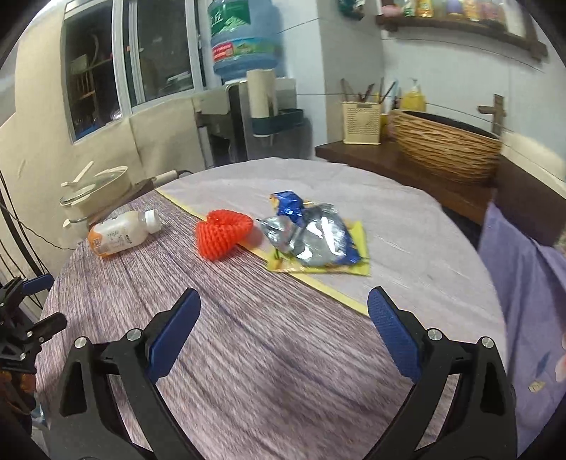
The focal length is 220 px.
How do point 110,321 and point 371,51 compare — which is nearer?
point 110,321

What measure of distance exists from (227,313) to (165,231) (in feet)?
0.730

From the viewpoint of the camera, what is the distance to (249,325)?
0.205 m

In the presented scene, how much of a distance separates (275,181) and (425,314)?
0.375 metres

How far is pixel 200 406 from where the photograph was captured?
5.23 inches

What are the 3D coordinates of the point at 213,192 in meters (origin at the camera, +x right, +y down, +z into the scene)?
(-0.152, -0.078, 0.452)

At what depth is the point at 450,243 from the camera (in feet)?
0.856

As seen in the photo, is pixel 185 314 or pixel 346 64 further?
pixel 346 64

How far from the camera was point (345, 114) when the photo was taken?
65.7 centimetres

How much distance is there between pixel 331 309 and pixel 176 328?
0.558 feet

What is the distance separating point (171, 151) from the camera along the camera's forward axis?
863 mm

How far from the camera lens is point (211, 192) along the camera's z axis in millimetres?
453

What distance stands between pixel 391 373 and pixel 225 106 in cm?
78.9

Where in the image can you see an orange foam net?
(222, 239)

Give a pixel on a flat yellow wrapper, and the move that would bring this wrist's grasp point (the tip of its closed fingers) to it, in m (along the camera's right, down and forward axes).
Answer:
(361, 242), offset (0.102, -0.018, 0.147)

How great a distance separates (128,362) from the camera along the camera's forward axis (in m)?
0.048

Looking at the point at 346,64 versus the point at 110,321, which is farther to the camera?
the point at 346,64

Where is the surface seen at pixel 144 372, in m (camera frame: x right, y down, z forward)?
(-0.044, 0.045, 0.047)

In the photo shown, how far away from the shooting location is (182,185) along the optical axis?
50.8cm
